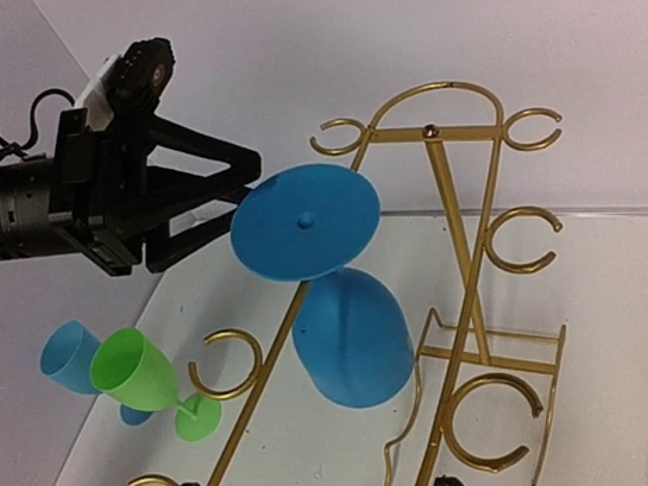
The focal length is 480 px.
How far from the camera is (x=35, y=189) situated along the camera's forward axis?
225 millimetres

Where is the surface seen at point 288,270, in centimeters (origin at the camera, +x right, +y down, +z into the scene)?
(-1.6, 1.2, 21.7)

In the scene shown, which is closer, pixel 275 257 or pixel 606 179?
pixel 275 257

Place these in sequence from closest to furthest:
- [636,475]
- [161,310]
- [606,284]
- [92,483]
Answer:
[636,475] < [606,284] < [92,483] < [161,310]

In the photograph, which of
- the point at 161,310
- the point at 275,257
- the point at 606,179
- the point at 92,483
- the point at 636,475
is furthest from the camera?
the point at 161,310

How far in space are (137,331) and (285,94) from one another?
357 mm

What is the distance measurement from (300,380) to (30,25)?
2.161 feet

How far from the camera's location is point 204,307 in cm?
74.2

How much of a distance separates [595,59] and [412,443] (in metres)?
0.461

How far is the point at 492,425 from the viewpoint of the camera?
0.454 m

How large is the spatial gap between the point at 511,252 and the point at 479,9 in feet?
0.991

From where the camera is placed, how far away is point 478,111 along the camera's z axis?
21.62 inches

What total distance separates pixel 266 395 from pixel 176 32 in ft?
1.623

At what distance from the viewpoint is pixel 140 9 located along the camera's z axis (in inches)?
22.33

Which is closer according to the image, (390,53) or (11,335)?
(390,53)

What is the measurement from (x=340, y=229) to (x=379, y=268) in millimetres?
438

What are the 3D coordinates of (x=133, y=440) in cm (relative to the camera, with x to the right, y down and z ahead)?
(-27.5, 28.2, 61.4)

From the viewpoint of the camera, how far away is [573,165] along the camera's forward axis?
0.556m

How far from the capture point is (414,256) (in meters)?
0.645

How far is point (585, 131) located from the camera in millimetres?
512

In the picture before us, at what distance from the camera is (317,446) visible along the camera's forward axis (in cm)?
51.4

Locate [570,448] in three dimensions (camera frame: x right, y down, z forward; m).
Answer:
(0.244, 0.201, 0.401)

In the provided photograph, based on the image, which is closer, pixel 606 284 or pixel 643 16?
pixel 643 16
